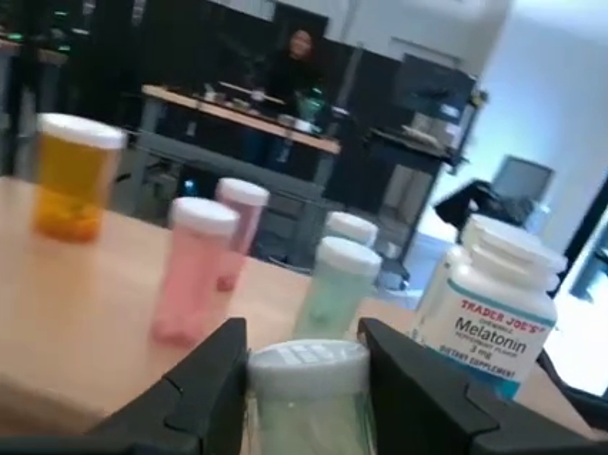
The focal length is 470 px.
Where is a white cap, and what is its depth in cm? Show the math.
Location: (300, 370)
Edges: (306, 339), (310, 398)
Size in the image = √((310 − 306)² + (398 − 339)²) = 59 px
Actual size ≈ 1.2 cm
Distance from the camera = focal length × actual size / size in the image = 470 × 1.2 / 59 = 9.6 cm
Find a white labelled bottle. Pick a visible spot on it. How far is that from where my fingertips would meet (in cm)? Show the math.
Where the fingertips would meet: pixel (307, 336), depth ≈ 10.9 cm
White labelled bottle: pixel (487, 325), depth ≈ 22.5 cm
Ahead = object depth − fingertip depth = 22.5 − 10.9 = 11.6 cm
Right of the fingertips ≈ 9.8 cm
Down from the fingertips ≈ 1.5 cm
Straight-line distance = √(ahead² + right² + down²) = √(11.6² + 9.8² + 1.5²) = 15.3 cm
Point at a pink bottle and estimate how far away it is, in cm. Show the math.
Location: (201, 220)
Edges: (178, 344), (207, 200)
Size in the image = √((207 − 178)² + (344 − 200)²) = 147 px
Actual size ≈ 6.6 cm
Distance from the camera = focal length × actual size / size in the image = 470 × 6.6 / 147 = 21.1 cm
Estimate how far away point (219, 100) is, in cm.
311.2
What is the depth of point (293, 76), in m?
3.17
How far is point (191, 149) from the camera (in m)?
3.05
